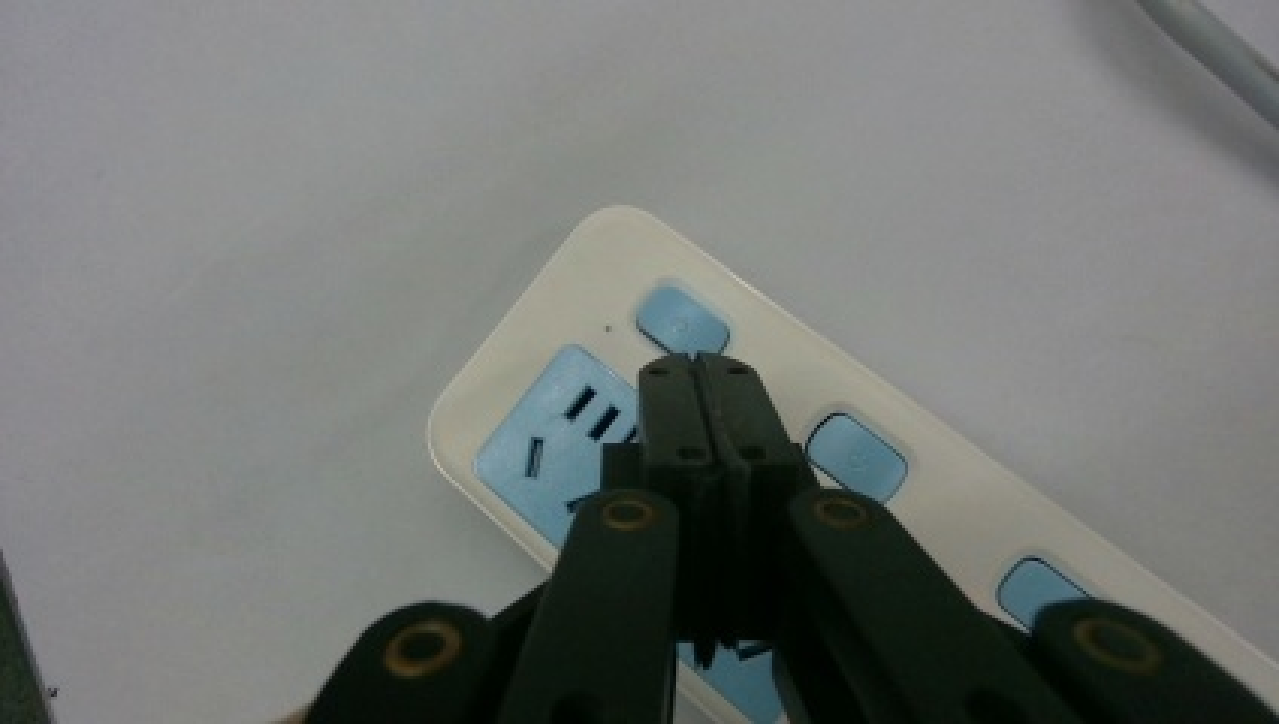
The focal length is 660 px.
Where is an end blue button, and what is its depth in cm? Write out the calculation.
Location: (683, 321)
Endpoints: (646, 300), (717, 351)
Apparent span = sqrt((717 - 646)^2 + (351 - 300)^2) = 87 px
True span: about 1.8 cm
Depth = focal length * true span / apparent span = 660 * 1.8 / 87 = 13.7 cm
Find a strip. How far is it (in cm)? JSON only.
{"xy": [604, 257], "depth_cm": 14.0}
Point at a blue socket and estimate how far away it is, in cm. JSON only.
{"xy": [559, 423], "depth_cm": 13.5}
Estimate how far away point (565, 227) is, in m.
0.174
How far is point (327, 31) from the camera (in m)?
0.196
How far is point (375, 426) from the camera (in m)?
0.172
